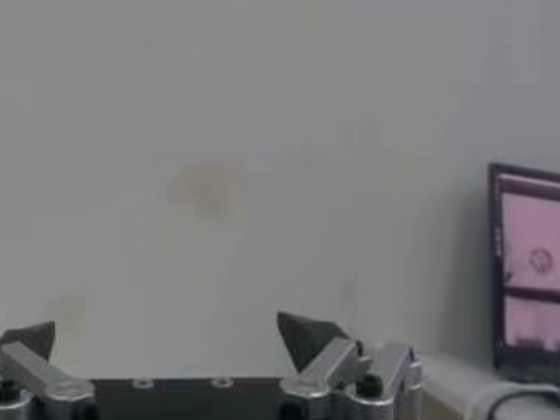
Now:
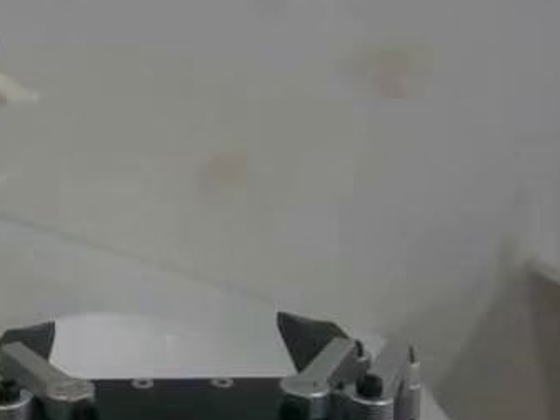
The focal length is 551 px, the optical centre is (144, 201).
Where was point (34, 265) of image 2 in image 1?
out of view
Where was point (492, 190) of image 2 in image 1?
[324, 288]
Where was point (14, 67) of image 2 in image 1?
out of view
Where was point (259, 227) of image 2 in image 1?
[110, 362]
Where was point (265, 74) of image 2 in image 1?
[91, 210]
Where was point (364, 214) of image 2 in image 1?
[210, 331]
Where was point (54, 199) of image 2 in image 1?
out of view
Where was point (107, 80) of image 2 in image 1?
out of view
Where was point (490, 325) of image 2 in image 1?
hidden
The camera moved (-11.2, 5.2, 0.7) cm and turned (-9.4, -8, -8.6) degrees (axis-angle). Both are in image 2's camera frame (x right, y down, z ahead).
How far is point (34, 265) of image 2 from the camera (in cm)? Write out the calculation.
Same point in image 1: out of view, so can't triangulate
Depth by eye ≈ 59.3 cm
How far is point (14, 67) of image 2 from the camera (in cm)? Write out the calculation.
Same point in image 1: out of view, so can't triangulate
Depth by eye ≈ 70.6 cm
